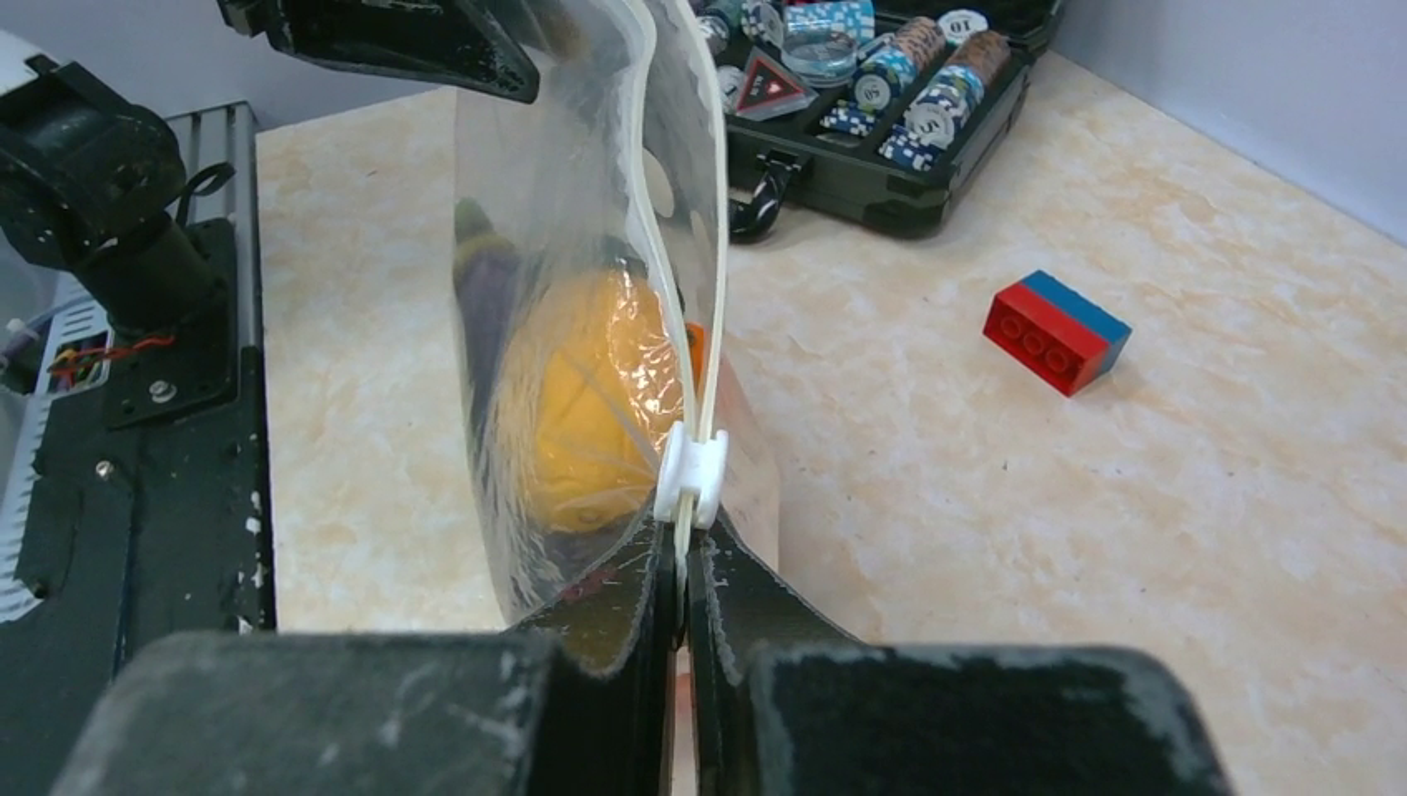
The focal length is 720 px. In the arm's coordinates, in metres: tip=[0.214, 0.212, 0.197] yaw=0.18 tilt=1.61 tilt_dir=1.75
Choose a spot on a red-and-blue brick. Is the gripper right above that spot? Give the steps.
Red-and-blue brick: at (1047, 324)
Spot straight below the gripper: (704, 768)
Gap right in the image ~ 0.191 m
Gap up in the image ~ 0.212 m
Image right, in the arm's axes = (cos(yaw), sin(yaw)) = (cos(0.18), sin(0.18)) = (0.984, 0.179)
Image up, in the arm's axes = (-sin(yaw), cos(yaw)) = (-0.179, 0.984)
Move = gap right * image right + gap up * image up = 0.191 * (0.984, 0.179) + 0.212 * (-0.179, 0.984) = (0.150, 0.243) m
Target = tip + move = (0.214, 0.212) + (0.150, 0.243) = (0.364, 0.455) m
Distance to move = sqrt(0.150**2 + 0.243**2) = 0.286 m
Lined up (within 0.02 m)? 0.286 >= 0.02, so no
